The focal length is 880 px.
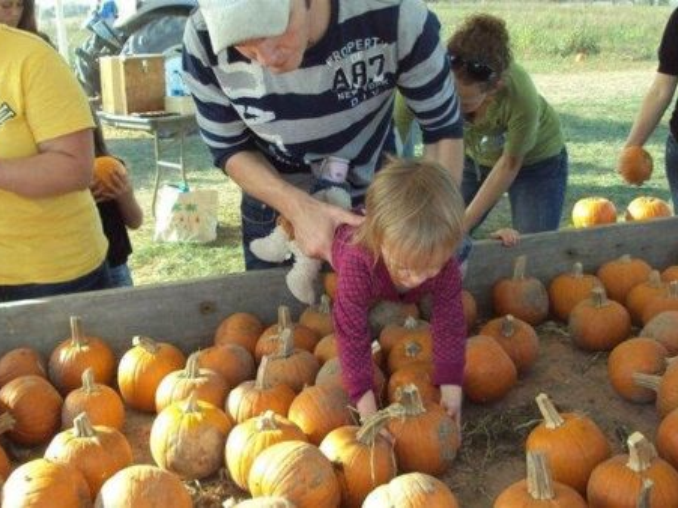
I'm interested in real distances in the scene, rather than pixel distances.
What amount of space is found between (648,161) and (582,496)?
2.89 metres

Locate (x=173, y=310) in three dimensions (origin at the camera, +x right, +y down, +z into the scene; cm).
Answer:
(-58, 20, 311)

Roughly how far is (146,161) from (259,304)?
8.06 metres

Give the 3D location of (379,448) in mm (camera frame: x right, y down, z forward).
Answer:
(101, 486, 2207)

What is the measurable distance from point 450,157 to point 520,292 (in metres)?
0.71

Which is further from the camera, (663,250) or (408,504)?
(663,250)

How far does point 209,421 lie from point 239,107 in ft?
3.22

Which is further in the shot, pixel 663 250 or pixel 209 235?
pixel 209 235

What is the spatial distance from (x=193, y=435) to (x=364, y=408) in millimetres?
458

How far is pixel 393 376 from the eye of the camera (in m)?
2.64

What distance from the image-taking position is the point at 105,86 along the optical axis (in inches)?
340

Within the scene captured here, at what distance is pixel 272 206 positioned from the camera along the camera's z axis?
2816mm

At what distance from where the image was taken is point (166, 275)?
21.6 feet

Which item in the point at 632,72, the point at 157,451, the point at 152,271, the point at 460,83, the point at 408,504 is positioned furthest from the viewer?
the point at 632,72

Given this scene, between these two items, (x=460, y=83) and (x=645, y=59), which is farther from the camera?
(x=645, y=59)

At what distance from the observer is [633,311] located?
3.24 meters

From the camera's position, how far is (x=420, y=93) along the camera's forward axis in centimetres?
277

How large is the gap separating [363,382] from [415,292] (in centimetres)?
44

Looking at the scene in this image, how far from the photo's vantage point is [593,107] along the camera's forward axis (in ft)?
47.0

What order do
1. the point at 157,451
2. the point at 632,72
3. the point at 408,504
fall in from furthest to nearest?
the point at 632,72 > the point at 157,451 > the point at 408,504

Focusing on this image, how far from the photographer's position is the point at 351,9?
2578 mm

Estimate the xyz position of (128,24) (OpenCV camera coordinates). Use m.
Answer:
(-3.02, -3.29, 12.70)

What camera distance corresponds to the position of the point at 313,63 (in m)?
2.62
